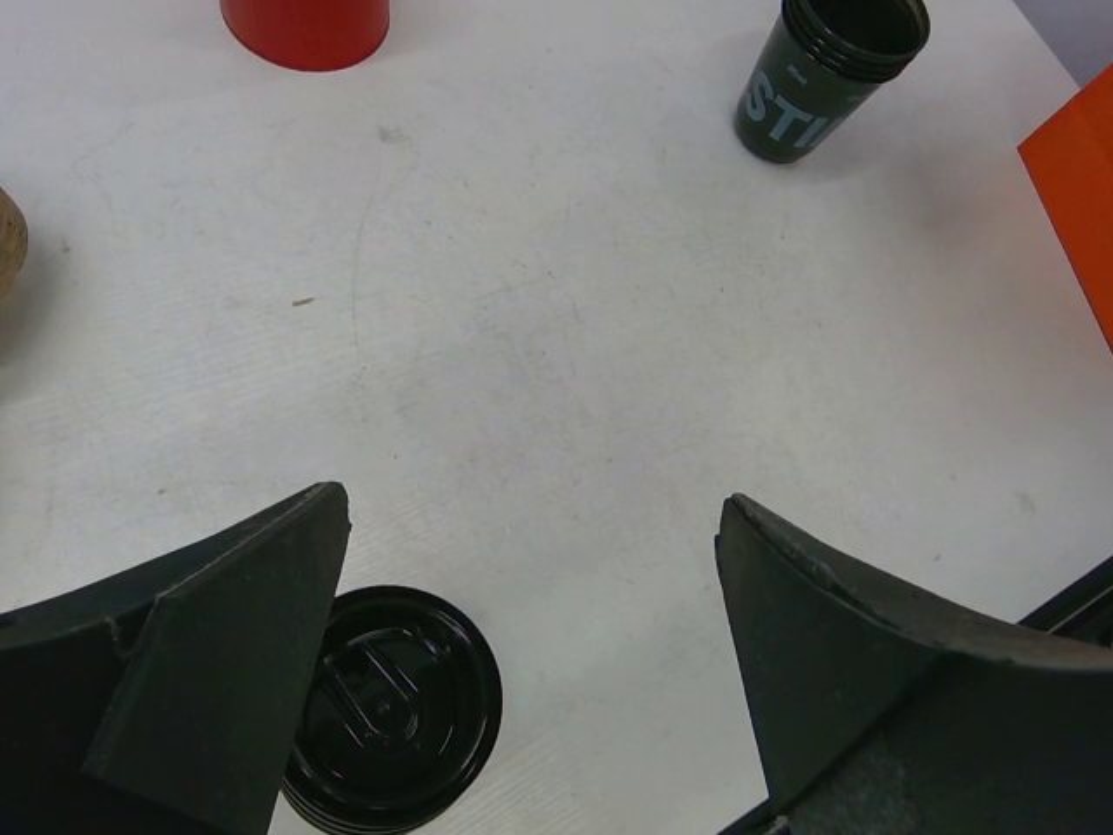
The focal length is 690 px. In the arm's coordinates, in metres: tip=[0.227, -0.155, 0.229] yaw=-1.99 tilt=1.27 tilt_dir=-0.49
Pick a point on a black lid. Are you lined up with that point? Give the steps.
Black lid: pixel (404, 703)
Spot straight below the gripper: (454, 598)
Gap right in the image ≈ -0.018 m
Gap up in the image ≈ -0.044 m
Image right, in the arm's axes = (cos(yaw), sin(yaw)) = (cos(-1.99), sin(-1.99)) = (-0.407, -0.913)
Image up, in the arm's axes = (-sin(yaw), cos(yaw)) = (0.913, -0.407)
Move = gap right · image right + gap up · image up = -0.018 · (-0.407, -0.913) + (-0.044) · (0.913, -0.407) = (-0.033, 0.034) m
Goal = tip + move = (0.227, -0.155) + (-0.033, 0.034) = (0.194, -0.121) m
Length of the move = √((-0.033)² + 0.034²) = 0.047 m
Lined up (within 0.02 m)? 0.047 ≥ 0.02, so no
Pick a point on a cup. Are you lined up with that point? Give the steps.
Cup: pixel (319, 35)
Spot straight below the gripper: (454, 598)
Gap right in the image ≈ -0.103 m
Gap up in the image ≈ 0.327 m
Image right, in the arm's axes = (cos(yaw), sin(yaw)) = (cos(-1.99), sin(-1.99)) = (-0.407, -0.913)
Image up, in the arm's axes = (-sin(yaw), cos(yaw)) = (0.913, -0.407)
Move = gap right · image right + gap up · image up = -0.103 · (-0.407, -0.913) + 0.327 · (0.913, -0.407) = (0.340, -0.039) m
Goal = tip + move = (0.227, -0.155) + (0.340, -0.039) = (0.567, -0.194) m
Length of the move = √(0.340² + (-0.039)²) = 0.342 m
Lined up (within 0.02 m)? 0.342 ≥ 0.02, so no
